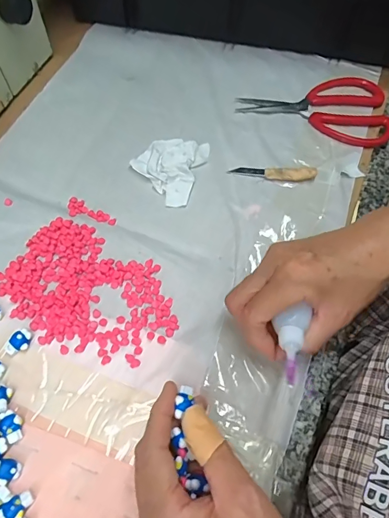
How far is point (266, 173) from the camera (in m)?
0.378
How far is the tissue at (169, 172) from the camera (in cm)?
38.7
